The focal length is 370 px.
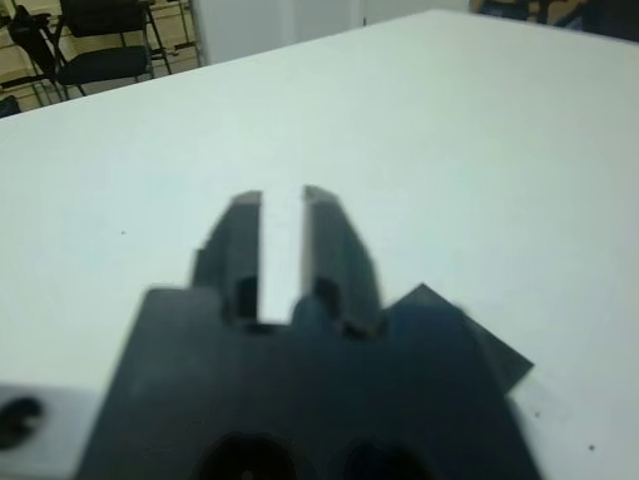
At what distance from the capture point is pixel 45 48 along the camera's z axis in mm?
1870

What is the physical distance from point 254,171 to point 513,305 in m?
0.22

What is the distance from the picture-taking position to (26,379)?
0.18m

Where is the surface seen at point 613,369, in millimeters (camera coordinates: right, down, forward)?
(133, 59, 181)

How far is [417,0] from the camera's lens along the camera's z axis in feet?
7.46

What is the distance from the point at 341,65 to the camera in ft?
1.76

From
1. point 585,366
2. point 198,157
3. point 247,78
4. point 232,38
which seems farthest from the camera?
point 232,38

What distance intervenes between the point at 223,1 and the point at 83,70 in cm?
111.2

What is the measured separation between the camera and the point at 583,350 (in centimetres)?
18.8

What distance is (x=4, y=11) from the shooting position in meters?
2.06

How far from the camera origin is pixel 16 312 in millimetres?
210

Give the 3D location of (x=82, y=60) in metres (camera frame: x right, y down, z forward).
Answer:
(-1.367, -1.036, 1.974)

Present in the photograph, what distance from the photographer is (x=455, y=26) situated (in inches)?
26.45

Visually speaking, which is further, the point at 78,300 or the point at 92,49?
the point at 92,49

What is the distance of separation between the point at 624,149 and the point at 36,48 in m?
2.53

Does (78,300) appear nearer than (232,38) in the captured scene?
Yes

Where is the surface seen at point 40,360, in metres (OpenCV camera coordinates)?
(-0.149, 0.065, 0.186)

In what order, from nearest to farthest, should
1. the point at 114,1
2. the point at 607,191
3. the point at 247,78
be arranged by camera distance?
1. the point at 607,191
2. the point at 247,78
3. the point at 114,1

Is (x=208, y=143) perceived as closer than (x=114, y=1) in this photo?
Yes

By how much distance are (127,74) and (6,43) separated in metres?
0.85

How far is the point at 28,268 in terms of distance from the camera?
0.24 m

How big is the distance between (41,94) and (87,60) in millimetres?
556
